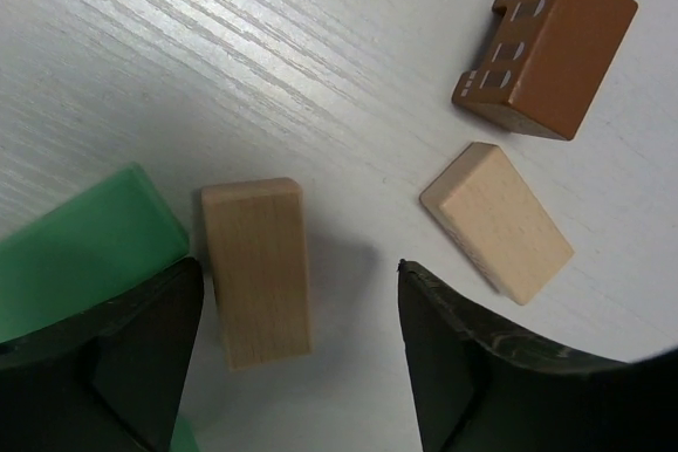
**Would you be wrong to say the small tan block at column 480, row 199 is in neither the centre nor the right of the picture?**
yes

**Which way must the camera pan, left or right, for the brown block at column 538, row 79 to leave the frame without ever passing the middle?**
left

